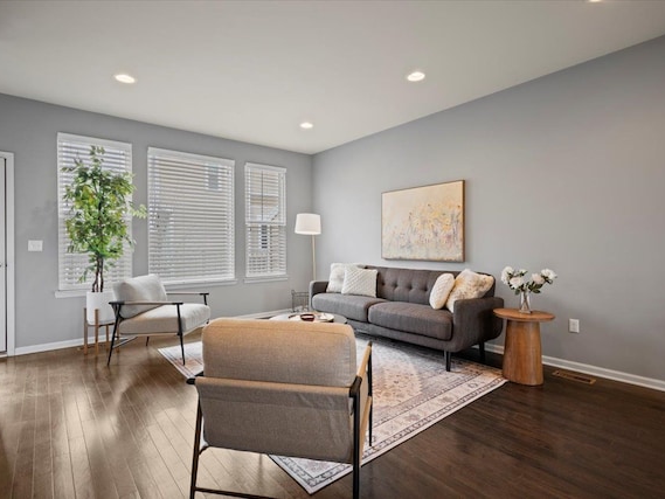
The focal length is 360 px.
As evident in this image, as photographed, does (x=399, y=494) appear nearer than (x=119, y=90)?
Yes

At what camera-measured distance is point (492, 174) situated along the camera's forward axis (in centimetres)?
396

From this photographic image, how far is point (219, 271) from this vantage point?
532cm

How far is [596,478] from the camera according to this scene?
5.99 ft

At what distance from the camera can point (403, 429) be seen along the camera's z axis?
7.46 feet

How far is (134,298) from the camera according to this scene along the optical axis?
358 cm

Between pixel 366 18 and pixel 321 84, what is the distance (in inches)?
43.5

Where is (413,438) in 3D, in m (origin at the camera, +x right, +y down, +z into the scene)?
(0.49, 1.15, 2.17)

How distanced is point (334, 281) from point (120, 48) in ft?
11.3

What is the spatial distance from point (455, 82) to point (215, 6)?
235 centimetres

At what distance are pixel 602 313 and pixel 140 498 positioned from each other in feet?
12.1

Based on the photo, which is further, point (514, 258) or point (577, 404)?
point (514, 258)

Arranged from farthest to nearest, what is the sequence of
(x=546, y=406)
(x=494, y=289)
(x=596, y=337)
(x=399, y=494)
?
(x=494, y=289) → (x=596, y=337) → (x=546, y=406) → (x=399, y=494)

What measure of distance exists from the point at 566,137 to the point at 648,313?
5.54ft

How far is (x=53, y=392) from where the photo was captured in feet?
9.28

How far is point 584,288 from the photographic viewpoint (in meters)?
3.31

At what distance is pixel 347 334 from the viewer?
1.42 m

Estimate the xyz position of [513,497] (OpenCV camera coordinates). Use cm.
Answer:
(84, 116, 168)

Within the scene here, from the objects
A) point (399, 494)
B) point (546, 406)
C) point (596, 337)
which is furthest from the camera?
point (596, 337)

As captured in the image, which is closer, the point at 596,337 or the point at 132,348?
the point at 596,337

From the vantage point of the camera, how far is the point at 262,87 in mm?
3624

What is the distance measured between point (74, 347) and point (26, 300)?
72 centimetres

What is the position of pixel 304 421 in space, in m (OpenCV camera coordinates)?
(-0.12, 0.71, 1.46)
